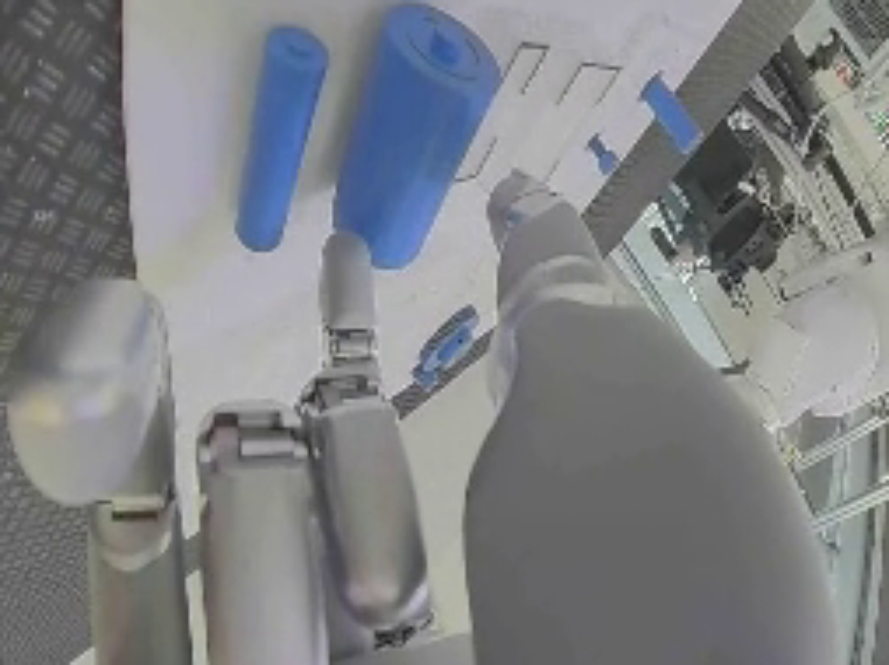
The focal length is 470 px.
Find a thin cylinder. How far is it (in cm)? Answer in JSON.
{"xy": [285, 138], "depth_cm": 9.7}
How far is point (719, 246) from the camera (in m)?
1.654
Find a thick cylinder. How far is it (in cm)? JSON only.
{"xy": [418, 131], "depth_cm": 11.1}
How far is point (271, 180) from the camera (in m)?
0.104
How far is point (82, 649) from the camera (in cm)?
31.7
